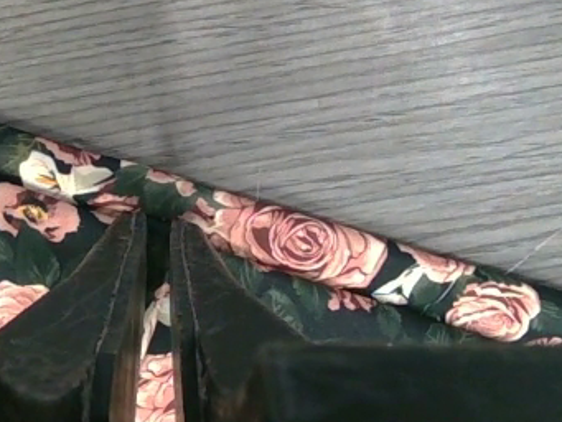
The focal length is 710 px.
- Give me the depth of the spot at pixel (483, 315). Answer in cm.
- The spot at pixel (483, 315) is at a depth of 17 centimetres.
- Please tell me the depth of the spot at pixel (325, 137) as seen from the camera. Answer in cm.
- Seen from the camera, the spot at pixel (325, 137) lies at a depth of 15 centimetres.
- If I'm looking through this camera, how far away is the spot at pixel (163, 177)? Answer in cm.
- The spot at pixel (163, 177) lies at roughly 15 centimetres from the camera.
